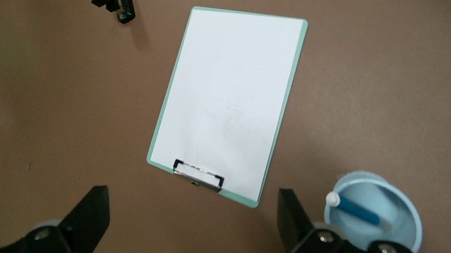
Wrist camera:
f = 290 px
<question>My fingers vs the whiteboard at 218,122: how far apart, left to right?</question>
<answer>Just about 0.020 m to the right.</answer>
<question>How much approach distance remains between the fingertips and the whiteboard at 218,122?</question>
<answer>0.323 m.</answer>
